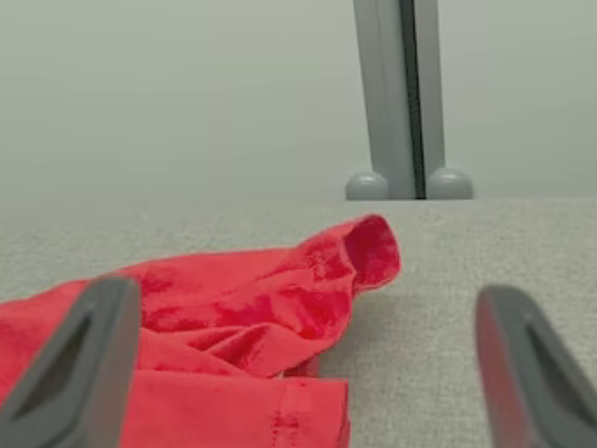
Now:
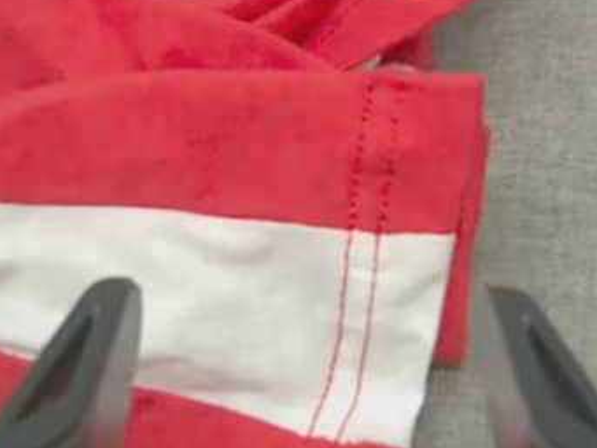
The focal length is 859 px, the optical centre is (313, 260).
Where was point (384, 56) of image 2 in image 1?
[286, 373]
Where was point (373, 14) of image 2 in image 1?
[278, 349]
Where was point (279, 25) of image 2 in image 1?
[220, 352]
